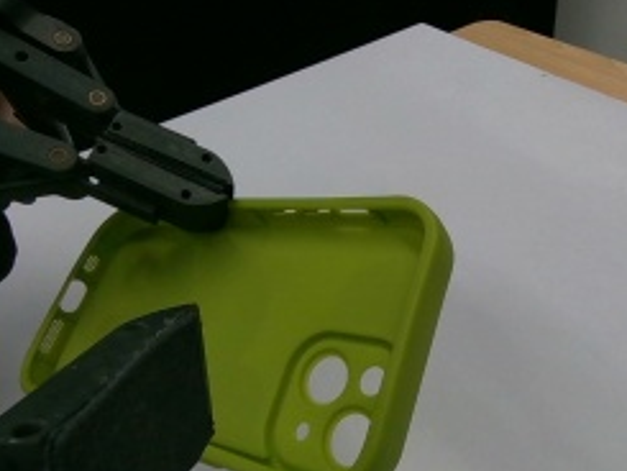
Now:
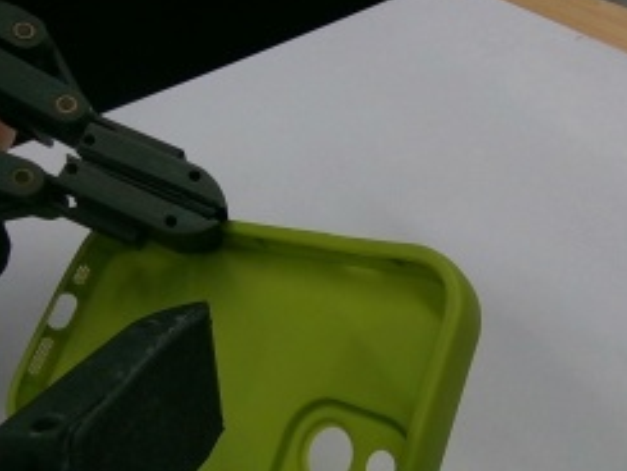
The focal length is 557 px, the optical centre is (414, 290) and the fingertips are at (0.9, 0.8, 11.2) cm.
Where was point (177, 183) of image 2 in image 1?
[192, 163]
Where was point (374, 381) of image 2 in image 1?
[365, 312]
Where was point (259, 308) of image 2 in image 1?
[263, 268]
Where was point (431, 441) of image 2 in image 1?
[411, 358]
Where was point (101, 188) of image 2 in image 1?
[126, 165]
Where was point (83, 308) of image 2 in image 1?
[92, 293]
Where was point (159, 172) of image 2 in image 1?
[177, 155]
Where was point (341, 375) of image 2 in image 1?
[336, 311]
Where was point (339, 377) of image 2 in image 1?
[334, 314]
